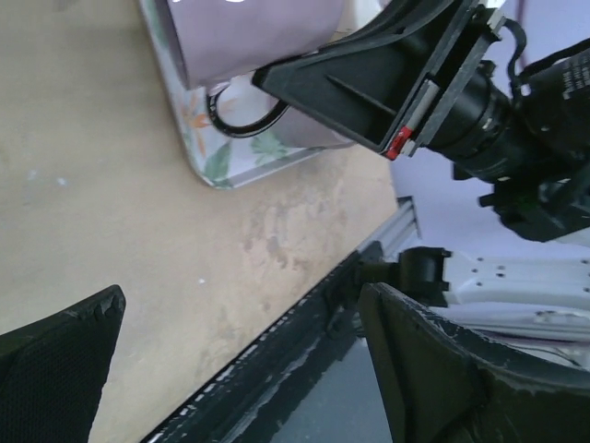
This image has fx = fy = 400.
### How much more distant from the viewpoint is pixel <289, 145> than pixel <212, 198>? Answer in m. Tell me briefly.
By about 0.10 m.

### What is the Euclidean distance between pixel <232, 210> and pixel <162, 178>? Answer in m. Tell me briefly.
They're about 0.10 m apart.

### Which one's further back, pixel <232, 210> or pixel <162, 178>? Tell me briefly.
Pixel <232, 210> sits farther back.

### Pixel <222, 45> vs pixel <375, 384>: is the first one nearer the camera? Reply YES or NO.
YES.

